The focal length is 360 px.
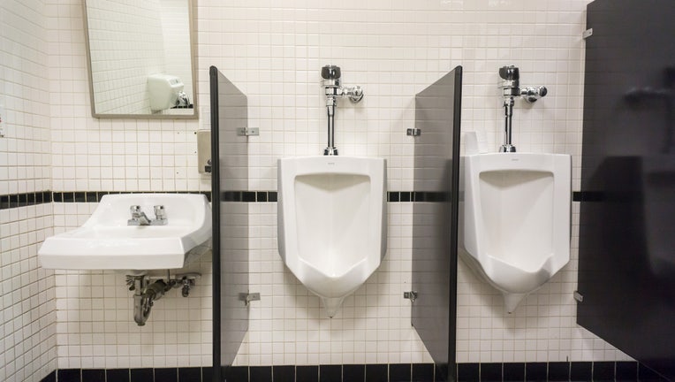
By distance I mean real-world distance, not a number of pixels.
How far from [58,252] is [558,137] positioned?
2125mm

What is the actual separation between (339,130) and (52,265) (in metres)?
1.21

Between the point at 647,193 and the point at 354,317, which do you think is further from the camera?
the point at 354,317

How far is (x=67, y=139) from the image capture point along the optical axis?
5.52 ft

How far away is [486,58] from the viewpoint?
1.72 meters

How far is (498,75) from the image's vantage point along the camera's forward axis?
172 cm

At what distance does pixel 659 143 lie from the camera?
4.44 feet

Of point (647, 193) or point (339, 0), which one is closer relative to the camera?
point (647, 193)

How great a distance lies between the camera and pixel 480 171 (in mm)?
1529

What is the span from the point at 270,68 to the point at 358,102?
432 millimetres

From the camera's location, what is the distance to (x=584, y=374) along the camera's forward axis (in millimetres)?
1820

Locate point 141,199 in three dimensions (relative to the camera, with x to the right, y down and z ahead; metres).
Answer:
(-0.88, 0.04, 1.64)

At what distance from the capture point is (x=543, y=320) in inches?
70.6

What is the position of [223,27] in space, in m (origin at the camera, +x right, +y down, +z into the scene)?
(-0.52, -0.75, 1.67)

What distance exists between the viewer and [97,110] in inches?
65.6

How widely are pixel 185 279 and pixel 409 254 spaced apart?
1.04m

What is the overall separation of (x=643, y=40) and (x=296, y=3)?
143 centimetres

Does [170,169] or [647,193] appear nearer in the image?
[647,193]

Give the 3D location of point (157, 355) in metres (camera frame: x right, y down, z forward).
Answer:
(-0.86, 0.78, 1.74)

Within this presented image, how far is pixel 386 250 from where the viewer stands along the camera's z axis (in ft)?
5.43

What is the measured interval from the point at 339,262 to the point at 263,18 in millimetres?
1164
